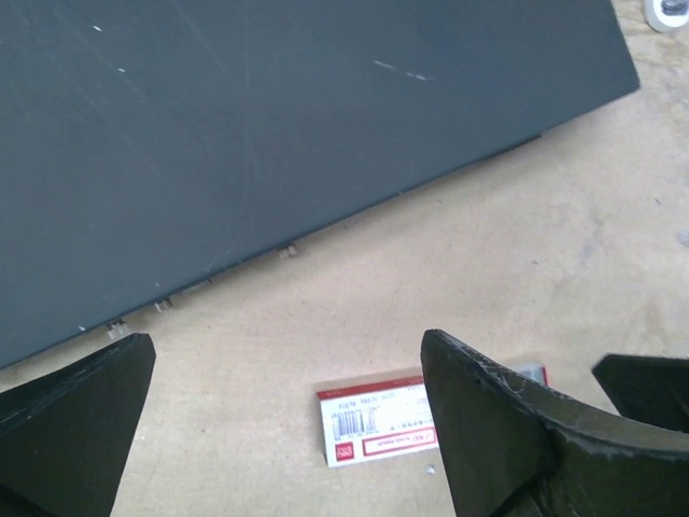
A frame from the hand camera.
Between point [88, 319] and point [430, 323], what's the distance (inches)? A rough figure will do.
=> 7in
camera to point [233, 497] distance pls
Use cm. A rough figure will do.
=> 25cm
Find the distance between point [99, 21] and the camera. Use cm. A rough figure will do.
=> 19cm
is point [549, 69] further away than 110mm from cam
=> yes
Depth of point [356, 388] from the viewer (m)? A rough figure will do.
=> 0.26m
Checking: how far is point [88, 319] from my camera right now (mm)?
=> 193mm
